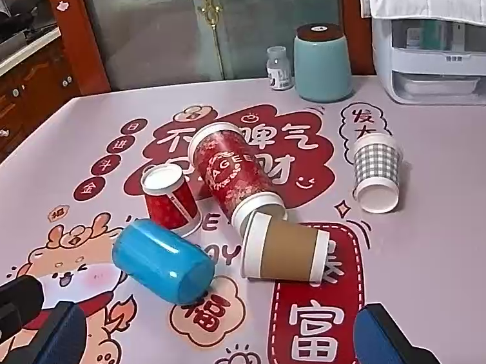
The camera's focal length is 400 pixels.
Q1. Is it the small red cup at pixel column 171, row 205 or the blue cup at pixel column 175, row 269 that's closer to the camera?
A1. The blue cup

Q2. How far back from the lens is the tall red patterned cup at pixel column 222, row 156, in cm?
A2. 50.0 centimeters

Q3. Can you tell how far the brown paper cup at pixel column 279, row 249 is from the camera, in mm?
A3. 391 millimeters

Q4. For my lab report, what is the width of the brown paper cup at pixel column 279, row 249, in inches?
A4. 2.4 inches

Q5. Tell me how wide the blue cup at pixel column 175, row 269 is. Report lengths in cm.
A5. 6.5 centimeters

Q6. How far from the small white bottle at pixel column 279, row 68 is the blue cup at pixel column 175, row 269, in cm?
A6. 53.9 centimeters

